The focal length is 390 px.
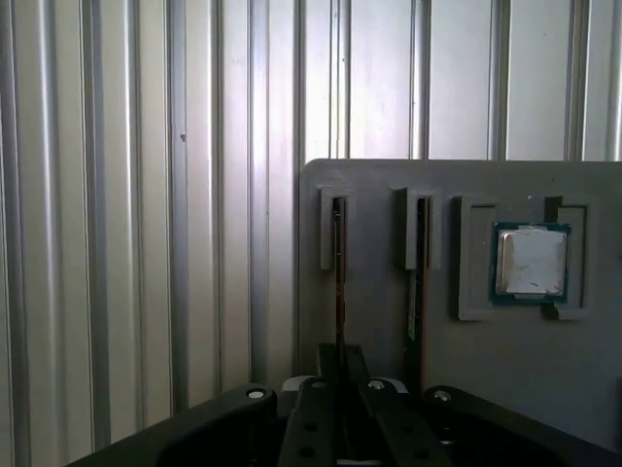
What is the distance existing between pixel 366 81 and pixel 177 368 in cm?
17.0

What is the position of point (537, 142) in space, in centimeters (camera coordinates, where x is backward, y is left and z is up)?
(-18.9, -11.2, 4.7)

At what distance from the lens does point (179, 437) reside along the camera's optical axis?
0.088 metres

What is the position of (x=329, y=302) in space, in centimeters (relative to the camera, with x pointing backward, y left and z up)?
(-18.5, -0.9, -3.1)

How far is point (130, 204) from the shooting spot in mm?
186

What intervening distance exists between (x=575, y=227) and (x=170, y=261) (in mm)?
192

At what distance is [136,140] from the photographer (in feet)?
0.609

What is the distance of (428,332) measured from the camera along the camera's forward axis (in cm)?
18.6

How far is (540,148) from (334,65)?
11.0 centimetres

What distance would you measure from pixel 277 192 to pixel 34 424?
16.9 centimetres

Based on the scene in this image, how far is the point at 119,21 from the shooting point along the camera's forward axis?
0.181 m

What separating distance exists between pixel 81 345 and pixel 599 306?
25.7 cm

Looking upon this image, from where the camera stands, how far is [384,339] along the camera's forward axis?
0.185 meters

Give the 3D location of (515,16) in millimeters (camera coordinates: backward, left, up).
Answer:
(-186, -100, 109)

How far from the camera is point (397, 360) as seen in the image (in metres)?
0.187

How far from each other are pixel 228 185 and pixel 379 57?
0.314 feet

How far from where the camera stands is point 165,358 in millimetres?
191

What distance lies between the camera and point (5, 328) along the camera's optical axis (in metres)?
0.188
